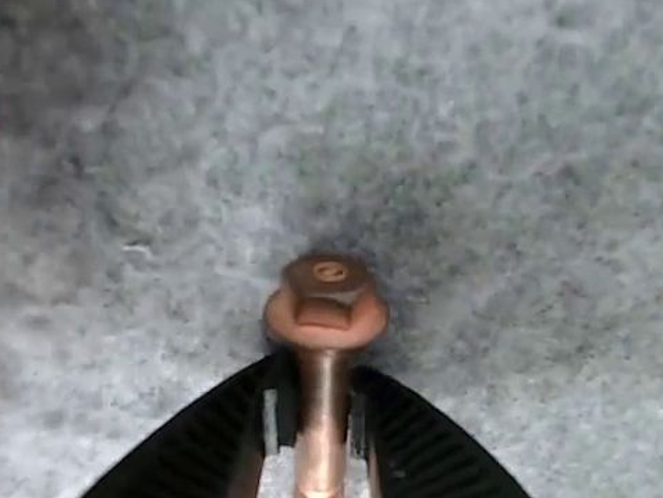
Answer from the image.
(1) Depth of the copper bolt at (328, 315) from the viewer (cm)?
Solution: 11.0 cm.
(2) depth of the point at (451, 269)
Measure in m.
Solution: 0.122 m.
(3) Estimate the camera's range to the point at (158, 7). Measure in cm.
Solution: 9.9 cm.
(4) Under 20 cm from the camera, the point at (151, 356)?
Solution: Yes.
